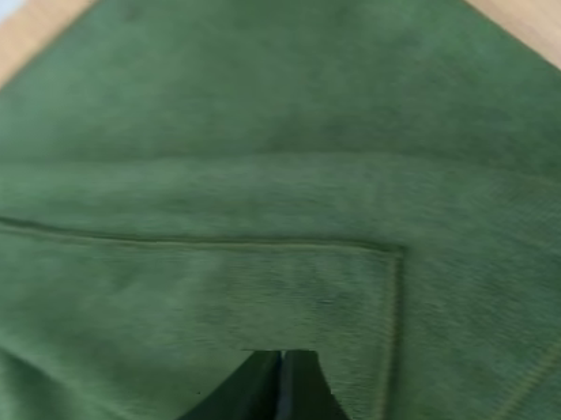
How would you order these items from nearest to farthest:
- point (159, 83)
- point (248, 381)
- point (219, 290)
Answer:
point (248, 381)
point (219, 290)
point (159, 83)

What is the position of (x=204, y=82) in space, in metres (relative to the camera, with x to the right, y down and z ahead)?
(-0.040, -0.069, 0.295)

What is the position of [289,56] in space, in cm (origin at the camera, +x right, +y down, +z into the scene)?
(0.5, -8.0, 28.1)

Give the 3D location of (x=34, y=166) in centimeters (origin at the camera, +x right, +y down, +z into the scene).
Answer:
(-13.8, -2.4, 31.7)

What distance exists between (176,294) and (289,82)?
0.397 ft

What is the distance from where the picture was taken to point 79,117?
1.040 feet

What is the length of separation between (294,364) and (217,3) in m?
0.25

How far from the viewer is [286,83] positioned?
0.909ft

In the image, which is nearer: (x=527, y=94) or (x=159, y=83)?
(x=527, y=94)

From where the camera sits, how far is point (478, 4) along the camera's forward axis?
25.5 centimetres

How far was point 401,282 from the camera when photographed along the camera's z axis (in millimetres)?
228

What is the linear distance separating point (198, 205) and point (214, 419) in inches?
7.73

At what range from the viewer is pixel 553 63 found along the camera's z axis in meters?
0.23

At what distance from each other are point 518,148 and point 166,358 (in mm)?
189

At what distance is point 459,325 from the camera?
0.703 feet

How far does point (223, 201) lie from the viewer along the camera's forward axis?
269mm

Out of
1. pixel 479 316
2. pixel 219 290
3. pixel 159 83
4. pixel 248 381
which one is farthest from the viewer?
pixel 159 83

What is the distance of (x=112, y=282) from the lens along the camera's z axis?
0.28 metres

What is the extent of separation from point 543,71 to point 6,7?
0.33m

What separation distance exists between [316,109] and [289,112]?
0.047 feet

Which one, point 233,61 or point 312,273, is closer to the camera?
point 312,273

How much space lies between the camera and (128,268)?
0.28 m
